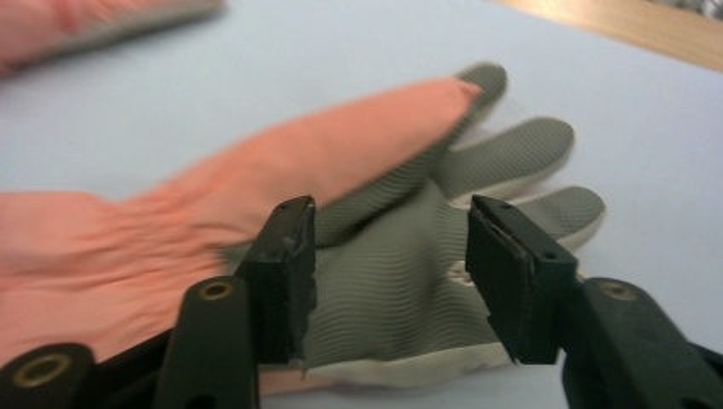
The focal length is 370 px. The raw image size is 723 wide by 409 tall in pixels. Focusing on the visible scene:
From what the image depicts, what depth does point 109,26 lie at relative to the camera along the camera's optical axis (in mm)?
200

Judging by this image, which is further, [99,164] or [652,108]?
[652,108]

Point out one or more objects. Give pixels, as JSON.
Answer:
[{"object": "glove", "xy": [401, 282]}]

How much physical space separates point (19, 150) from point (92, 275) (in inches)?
3.23

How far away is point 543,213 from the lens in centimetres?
17.0

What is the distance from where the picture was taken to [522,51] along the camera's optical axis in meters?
0.23

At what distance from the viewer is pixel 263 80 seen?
0.672 feet

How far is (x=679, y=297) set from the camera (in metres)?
0.17

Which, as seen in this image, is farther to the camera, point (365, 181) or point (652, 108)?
point (652, 108)

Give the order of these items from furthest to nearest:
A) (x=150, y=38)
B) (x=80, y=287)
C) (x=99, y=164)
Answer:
(x=150, y=38)
(x=99, y=164)
(x=80, y=287)

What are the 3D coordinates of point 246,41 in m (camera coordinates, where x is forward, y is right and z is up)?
(0.218, -0.068, 0.096)

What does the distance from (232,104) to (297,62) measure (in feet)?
0.15

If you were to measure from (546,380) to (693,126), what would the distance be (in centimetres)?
18.4

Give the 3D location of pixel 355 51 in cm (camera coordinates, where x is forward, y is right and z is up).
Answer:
(22.1, -0.3, 9.1)

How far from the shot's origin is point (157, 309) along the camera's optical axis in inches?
5.41

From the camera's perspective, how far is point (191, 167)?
175 millimetres

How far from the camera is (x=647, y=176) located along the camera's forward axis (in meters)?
0.20

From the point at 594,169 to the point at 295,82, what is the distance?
0.17 meters
